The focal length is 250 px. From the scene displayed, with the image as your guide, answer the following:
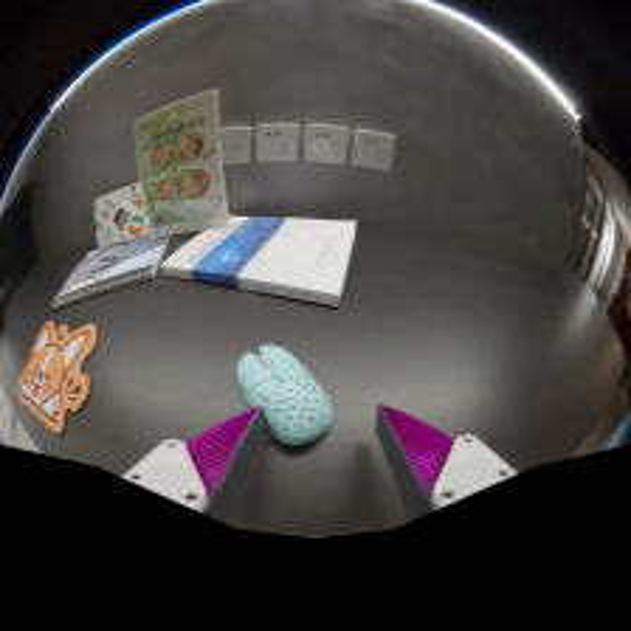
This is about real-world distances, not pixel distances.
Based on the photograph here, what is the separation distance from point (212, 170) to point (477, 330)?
53.9cm

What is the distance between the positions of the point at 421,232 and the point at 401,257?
18.2 cm

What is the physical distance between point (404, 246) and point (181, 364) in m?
0.47

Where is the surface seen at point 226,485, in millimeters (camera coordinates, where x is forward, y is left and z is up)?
(79, 37, -72)

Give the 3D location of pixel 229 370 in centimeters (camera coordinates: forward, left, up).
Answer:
(24.0, 8.9, -5.7)

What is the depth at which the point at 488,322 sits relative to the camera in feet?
1.06

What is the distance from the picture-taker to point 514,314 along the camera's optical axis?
344 mm

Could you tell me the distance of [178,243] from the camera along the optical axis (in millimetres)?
454

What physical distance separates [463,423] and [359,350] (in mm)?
144

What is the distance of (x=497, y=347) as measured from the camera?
28.2cm

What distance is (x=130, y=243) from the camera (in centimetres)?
44.2

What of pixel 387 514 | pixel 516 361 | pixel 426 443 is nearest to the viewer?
pixel 426 443

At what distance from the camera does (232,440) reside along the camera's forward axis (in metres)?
0.12

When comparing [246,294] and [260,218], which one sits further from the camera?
[260,218]

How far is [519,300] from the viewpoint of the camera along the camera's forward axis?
38.3 cm

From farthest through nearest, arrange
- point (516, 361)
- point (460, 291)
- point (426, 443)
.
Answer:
point (460, 291)
point (516, 361)
point (426, 443)

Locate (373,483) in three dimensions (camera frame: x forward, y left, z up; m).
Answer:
(0.163, -0.047, -0.138)

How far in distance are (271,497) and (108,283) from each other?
0.44 m

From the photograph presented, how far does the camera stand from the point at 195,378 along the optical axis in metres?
0.23

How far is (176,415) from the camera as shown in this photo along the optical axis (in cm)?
19.4

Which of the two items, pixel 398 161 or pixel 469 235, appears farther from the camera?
pixel 469 235

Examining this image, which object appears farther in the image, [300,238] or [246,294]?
[300,238]

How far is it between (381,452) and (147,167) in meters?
0.63
